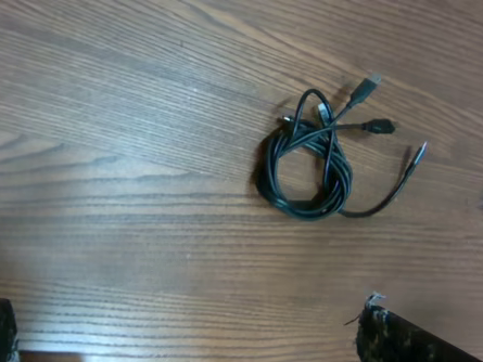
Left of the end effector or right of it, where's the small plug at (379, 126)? right
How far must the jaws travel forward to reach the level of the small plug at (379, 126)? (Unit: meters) 0.296 metres
